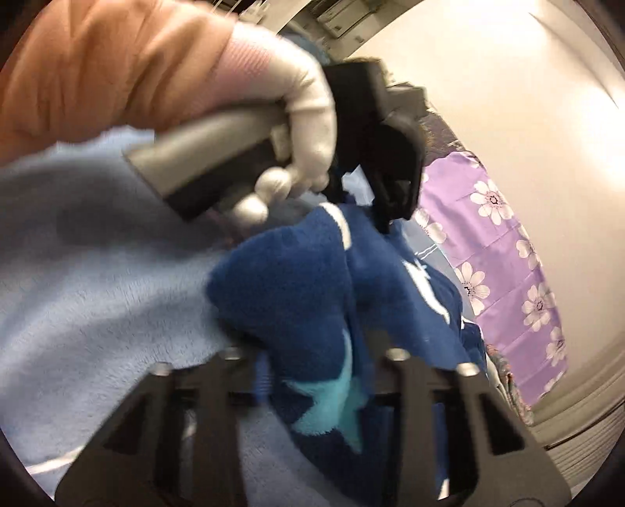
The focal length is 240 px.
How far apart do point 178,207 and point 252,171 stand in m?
0.032

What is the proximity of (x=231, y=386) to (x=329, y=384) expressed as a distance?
3.9 centimetres

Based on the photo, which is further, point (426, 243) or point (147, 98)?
point (426, 243)

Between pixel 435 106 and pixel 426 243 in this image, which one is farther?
pixel 435 106

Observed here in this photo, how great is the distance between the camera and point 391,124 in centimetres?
11.5

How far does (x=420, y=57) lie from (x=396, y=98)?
1657mm

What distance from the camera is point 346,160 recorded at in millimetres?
137

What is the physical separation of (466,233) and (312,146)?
3.502 feet

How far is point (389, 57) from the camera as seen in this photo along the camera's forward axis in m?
1.188

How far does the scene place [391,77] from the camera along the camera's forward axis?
1169 mm

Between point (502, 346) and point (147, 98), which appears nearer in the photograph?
point (147, 98)

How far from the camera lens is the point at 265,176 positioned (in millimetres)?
93

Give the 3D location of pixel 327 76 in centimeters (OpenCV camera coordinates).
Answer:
(0.8, -9.5, 10.8)

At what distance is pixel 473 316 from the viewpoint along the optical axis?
1.953 ft

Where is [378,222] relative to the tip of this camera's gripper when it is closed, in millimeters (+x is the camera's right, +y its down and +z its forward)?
(58, -60, 83)

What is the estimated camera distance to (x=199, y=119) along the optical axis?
0.068m

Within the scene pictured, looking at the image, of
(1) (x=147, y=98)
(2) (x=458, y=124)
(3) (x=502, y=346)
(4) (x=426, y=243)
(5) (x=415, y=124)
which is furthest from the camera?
(2) (x=458, y=124)

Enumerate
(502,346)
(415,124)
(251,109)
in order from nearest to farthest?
(251,109), (415,124), (502,346)

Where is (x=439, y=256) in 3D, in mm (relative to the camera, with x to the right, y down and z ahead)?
(434, 26, 743)

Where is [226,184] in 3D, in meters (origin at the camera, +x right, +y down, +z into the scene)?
(-0.032, -0.024, 0.083)

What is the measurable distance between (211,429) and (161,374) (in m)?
0.031

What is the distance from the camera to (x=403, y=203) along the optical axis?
0.184 m

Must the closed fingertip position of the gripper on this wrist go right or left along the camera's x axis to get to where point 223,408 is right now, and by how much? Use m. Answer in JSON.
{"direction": "left", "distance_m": 0.026}

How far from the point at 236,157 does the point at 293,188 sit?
35mm

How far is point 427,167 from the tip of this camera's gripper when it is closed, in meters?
1.118

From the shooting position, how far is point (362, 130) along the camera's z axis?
128 millimetres

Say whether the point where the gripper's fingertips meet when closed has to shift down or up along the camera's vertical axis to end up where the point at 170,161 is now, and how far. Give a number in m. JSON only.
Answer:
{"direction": "up", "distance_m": 0.065}
